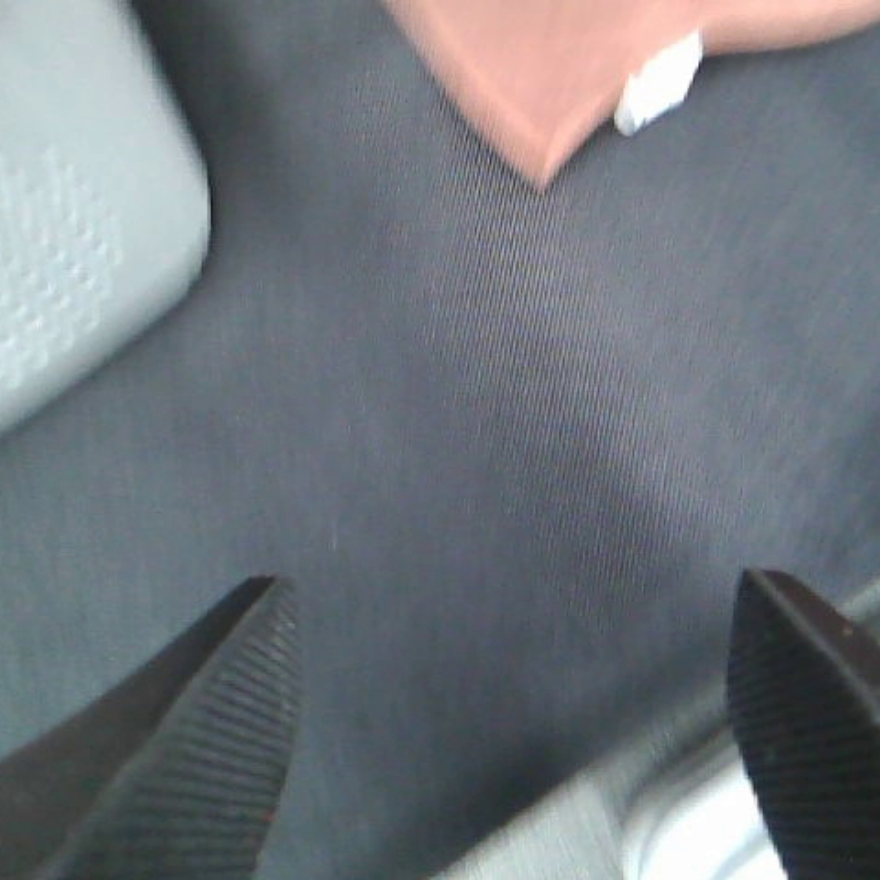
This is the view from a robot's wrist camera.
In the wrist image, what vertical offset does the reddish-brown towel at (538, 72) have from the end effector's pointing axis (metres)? Up: 0.066 metres.
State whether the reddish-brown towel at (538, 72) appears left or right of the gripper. Right.
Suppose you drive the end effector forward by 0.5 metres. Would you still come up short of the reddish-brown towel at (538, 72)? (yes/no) No.
